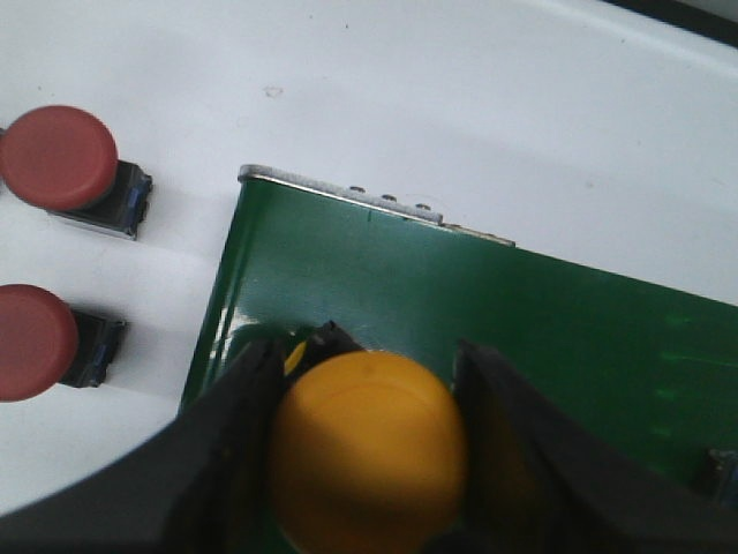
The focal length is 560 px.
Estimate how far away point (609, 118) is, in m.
0.328
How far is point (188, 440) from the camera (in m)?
0.080
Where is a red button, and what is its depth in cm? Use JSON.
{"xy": [39, 339], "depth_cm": 18.6}
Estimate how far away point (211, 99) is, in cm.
28.7
